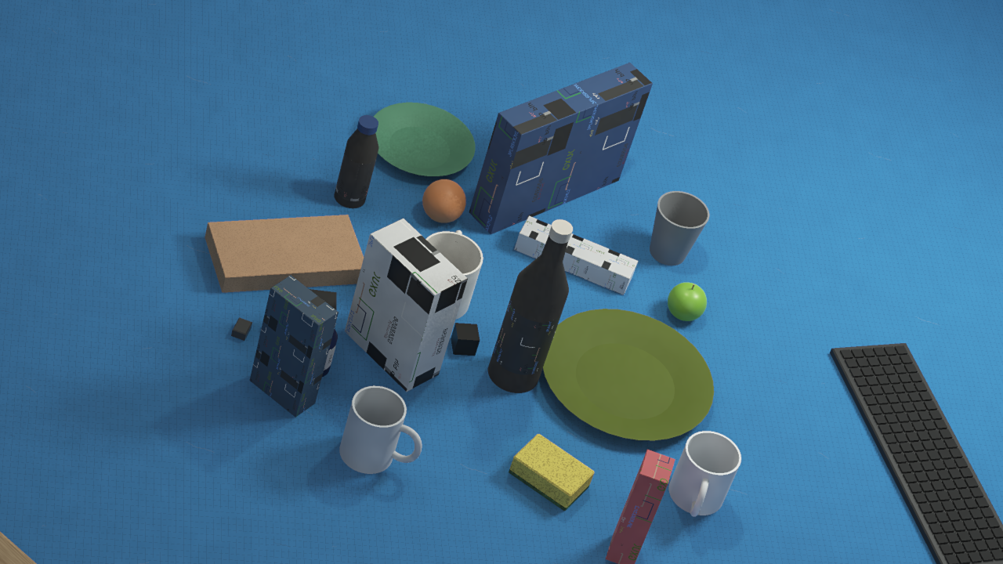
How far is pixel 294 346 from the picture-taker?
3381mm

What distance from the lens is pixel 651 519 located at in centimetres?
332.3

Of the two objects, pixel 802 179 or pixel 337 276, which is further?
pixel 802 179

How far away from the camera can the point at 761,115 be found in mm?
4170

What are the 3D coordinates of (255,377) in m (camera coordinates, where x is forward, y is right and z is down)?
(3.469, -0.345, 0.134)

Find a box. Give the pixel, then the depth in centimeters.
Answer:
(640, 507), 331.4 centimeters

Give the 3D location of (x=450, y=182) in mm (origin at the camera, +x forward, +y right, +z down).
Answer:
(3774, -77, -151)

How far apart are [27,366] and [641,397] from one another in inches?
34.98

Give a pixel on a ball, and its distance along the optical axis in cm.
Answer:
[443, 200], 375.7 cm

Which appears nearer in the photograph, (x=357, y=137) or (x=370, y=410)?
(x=370, y=410)

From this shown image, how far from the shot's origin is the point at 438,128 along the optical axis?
3.95 meters

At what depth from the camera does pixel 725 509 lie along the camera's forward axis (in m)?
3.51

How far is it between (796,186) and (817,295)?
252 millimetres

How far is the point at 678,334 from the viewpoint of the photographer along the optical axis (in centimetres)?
371.6

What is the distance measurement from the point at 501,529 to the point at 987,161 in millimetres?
1291

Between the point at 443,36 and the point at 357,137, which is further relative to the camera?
the point at 443,36

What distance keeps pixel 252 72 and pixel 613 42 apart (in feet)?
2.13

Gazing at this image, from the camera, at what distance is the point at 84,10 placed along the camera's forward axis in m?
3.97

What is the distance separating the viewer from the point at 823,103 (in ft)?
13.89
